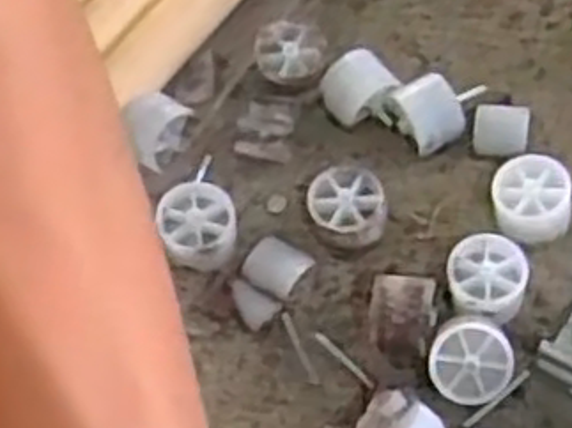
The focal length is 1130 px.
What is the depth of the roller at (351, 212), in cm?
51.5
